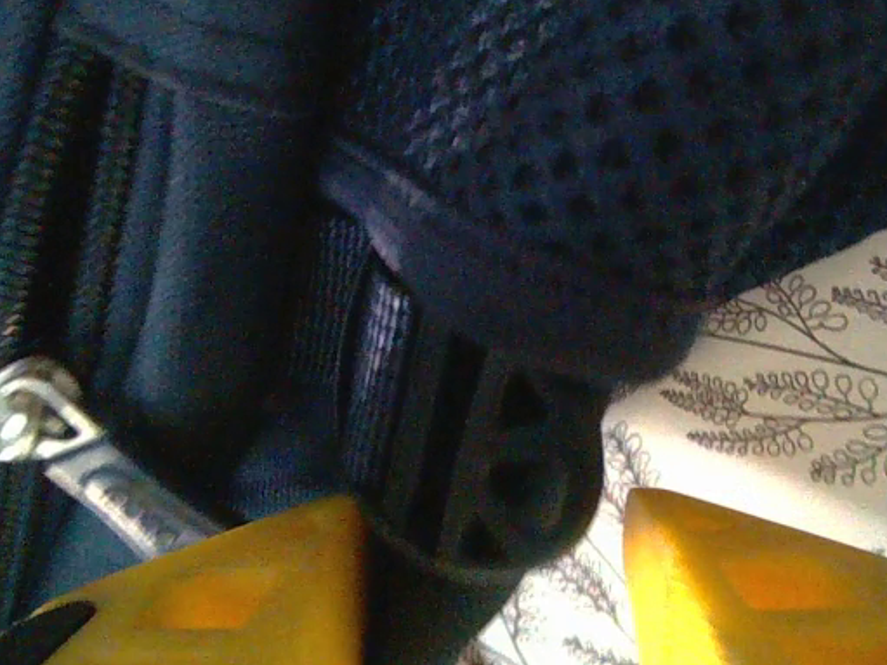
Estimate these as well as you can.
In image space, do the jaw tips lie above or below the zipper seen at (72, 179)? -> Below.
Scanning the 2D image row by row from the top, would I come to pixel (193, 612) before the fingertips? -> No.
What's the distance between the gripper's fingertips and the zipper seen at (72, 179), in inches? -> About 3.3 inches.
